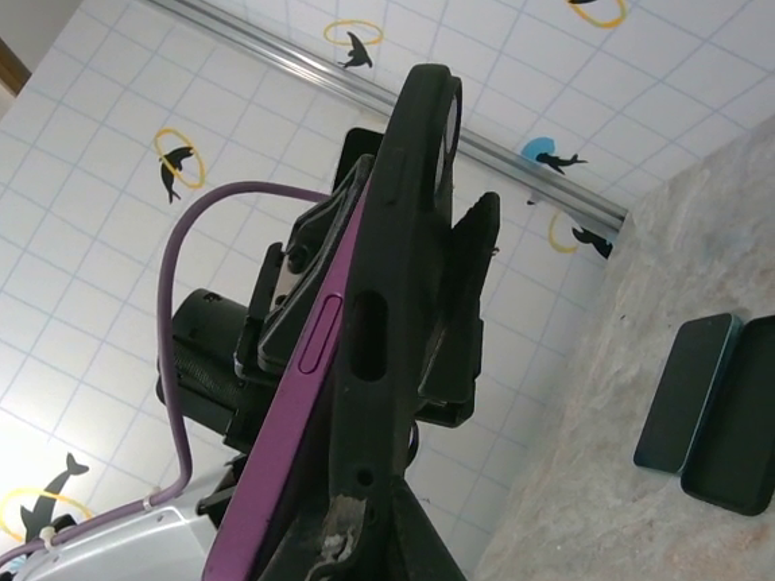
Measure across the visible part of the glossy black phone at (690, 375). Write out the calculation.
Actual size: about 14.5 cm
Opposite edges: (655, 469), (714, 315)
Apparent size = sqrt((714 - 655)^2 + (469 - 315)^2) = 165 px
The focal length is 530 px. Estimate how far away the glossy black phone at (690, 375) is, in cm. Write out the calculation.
Distance from the camera = focal length * actual size / apparent size = 530 * 14.5 / 165 = 46.6 cm
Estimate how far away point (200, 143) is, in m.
0.841
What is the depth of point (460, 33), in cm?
66.9
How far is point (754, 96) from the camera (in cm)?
55.5
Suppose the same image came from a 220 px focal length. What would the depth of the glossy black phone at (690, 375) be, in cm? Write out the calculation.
Distance from the camera = focal length * actual size / apparent size = 220 * 14.5 / 165 = 19.3 cm
